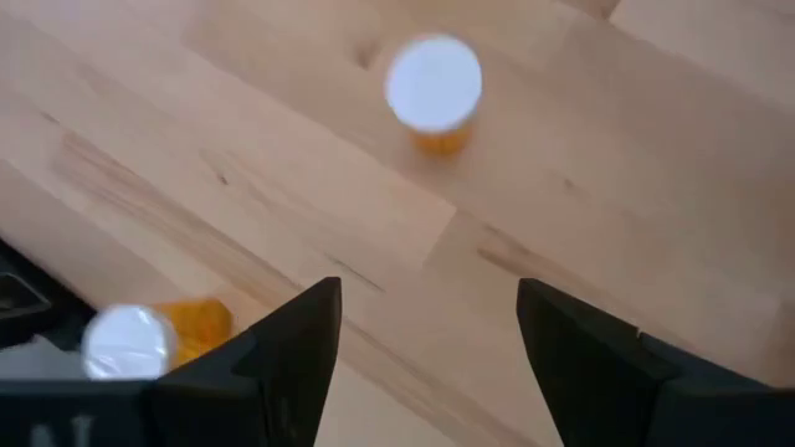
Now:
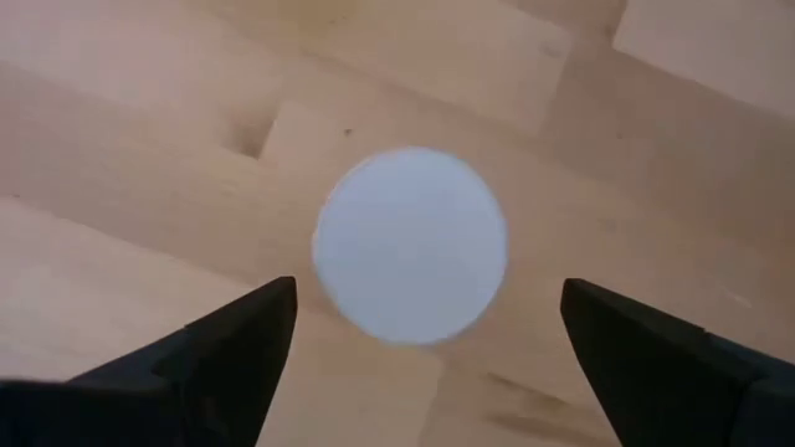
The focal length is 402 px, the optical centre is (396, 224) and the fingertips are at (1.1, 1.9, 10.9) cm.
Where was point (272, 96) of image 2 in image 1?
[380, 32]
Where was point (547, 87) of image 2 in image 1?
[554, 42]
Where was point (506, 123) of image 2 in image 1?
[521, 63]
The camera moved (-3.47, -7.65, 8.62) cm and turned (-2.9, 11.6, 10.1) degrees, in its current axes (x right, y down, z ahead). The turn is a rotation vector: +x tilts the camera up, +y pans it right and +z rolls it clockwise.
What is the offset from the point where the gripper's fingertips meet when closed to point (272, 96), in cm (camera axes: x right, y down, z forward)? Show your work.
In image 1: (380, 32)
Lens distortion: small
Corrected for the turn = (380, 32) rotated by (2.9, -11.6, -10.1) degrees = (257, 12)
Shift in y = 12 − 96 = -84 px
Pixels from centre = 12 − 224 = -212 px
Depth = (focal length × move down − pixels from centre × move ahead) ÷ shift = (402 × (-7.65) − (-212) × 8.62) ÷ (-84) = (-3075.3 − (-1827.44)) ÷ (-84) = -1247.86 ÷ (-84) = 14.9 cm
Right of the camera = (x − centre x) × depth ÷ focal length = (272 − 396) × 14.9 ÷ 402 = -4.6 cm
Down from the camera = (y − centre y) × depth ÷ focal length = (96 − 224) × 14.9 ÷ 402 = -4.7 cm
From the fingertips = (right, down, depth) − fingertips = (-4.6, -4.7, 14.9) − (1.1, 1.9, 10.9) = (-5.7, -6.6, 4.0) cm
Between the fingers? no
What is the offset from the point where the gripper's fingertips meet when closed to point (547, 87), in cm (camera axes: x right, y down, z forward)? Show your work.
In image 1: (554, 42)
Lens distortion: small
Corrected for the turn = (554, 42) rotated by (2.9, -11.6, -10.1) degrees = (434, 9)
Shift in x = 434 − 547 = -113 px
Pixels from centre = 434 − 396 = 38 px
Depth = (focal length × move right − pixels from centre × move ahead) ÷ shift = (402 × (-3.47) − 38 × 8.62) ÷ (-113) = (-1394.94 − 327.56) ÷ (-113) = -1722.5 ÷ (-113) = 15.2 cm
Right of the camera = (x − centre x) × depth ÷ focal length = (547 − 396) × 15.2 ÷ 402 = 5.7 cm
Down from the camera = (y − centre y) × depth ÷ focal length = (87 − 224) × 15.2 ÷ 402 = -5.2 cm
From the fingertips = (right, down, depth) − fingertips = (5.7, -5.2, 15.2) − (1.1, 1.9, 10.9) = (4.6, -7.1, 4.3) cm
Between the fingers? no
